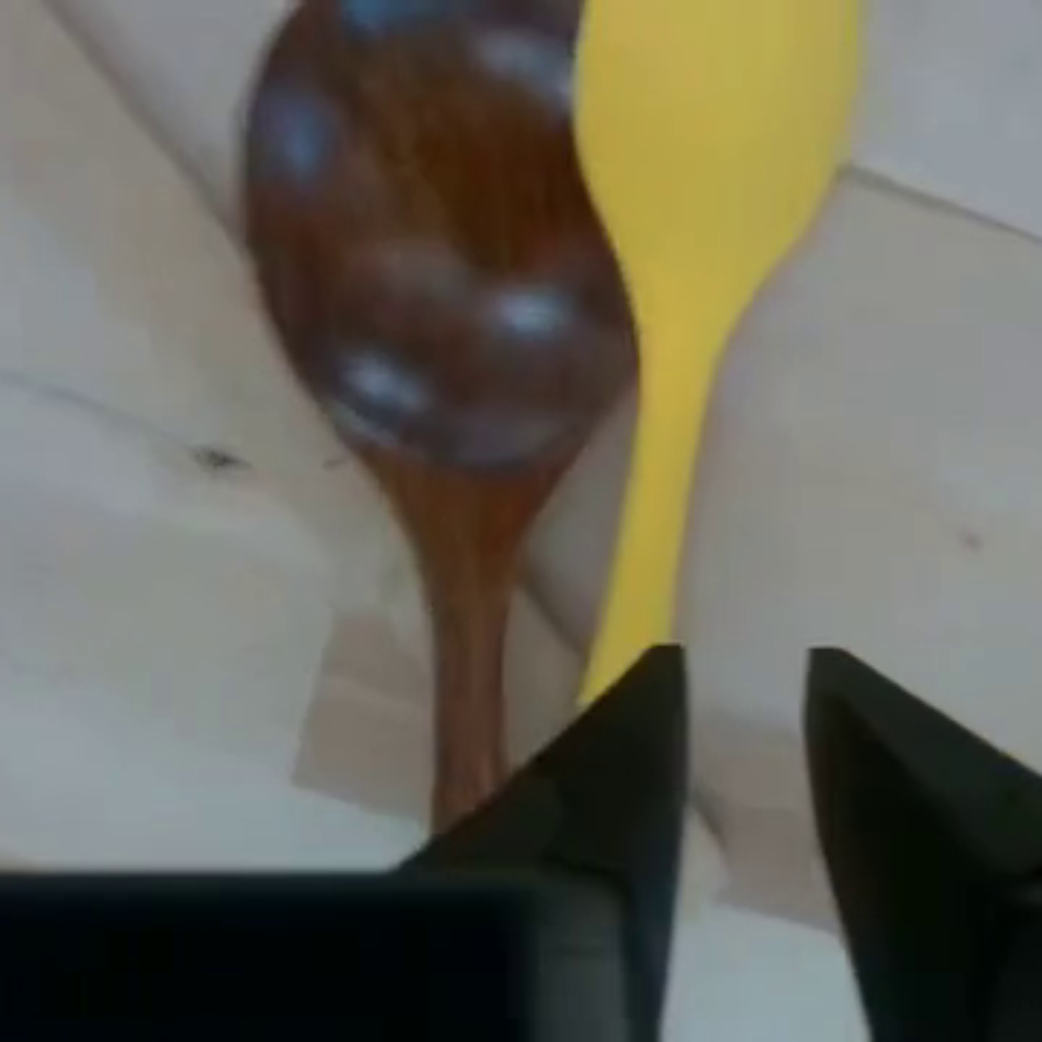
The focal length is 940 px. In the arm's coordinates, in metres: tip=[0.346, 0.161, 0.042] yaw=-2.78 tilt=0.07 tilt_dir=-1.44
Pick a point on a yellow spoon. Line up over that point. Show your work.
Yellow spoon: at (713, 76)
Going straight down, the gripper lands at: (718, 542)
Gap right in the picture ≈ -0.003 m
Gap up in the picture ≈ 0.071 m
Picture right, in the arm's axes = (cos(yaw), sin(yaw)) = (cos(-2.78), sin(-2.78)) = (-0.935, -0.354)
Picture up, in the arm's axes = (-sin(yaw), cos(yaw)) = (0.354, -0.935)
Move = gap right * picture right + gap up * picture up = -0.003 * (-0.935, -0.354) + 0.071 * (0.354, -0.935) = (0.028, -0.065) m
Goal = tip + move = (0.346, 0.161) + (0.028, -0.065) = (0.374, 0.096) m
Distance to move = sqrt(0.028^2 + (-0.065)^2) = 0.071 m
Already lined up (within 0.02 m)? 0.071 >= 0.02, so no
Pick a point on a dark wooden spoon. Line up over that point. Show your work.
Dark wooden spoon: at (444, 299)
Going straight down, the gripper lands at: (718, 542)
Gap right in the picture ≈ -0.041 m
Gap up in the picture ≈ 0.041 m
Picture right, in the arm's axes = (cos(yaw), sin(yaw)) = (cos(-2.78), sin(-2.78)) = (-0.935, -0.354)
Picture up, in the arm's axes = (-sin(yaw), cos(yaw)) = (0.354, -0.935)
Move = gap right * picture right + gap up * picture up = -0.041 * (-0.935, -0.354) + 0.041 * (0.354, -0.935) = (0.053, -0.024) m
Goal = tip + move = (0.346, 0.161) + (0.053, -0.024) = (0.399, 0.137) m
Distance to move = sqrt(0.053^2 + (-0.024)^2) = 0.058 m
Already lined up (within 0.02 m)? 0.058 >= 0.02, so no
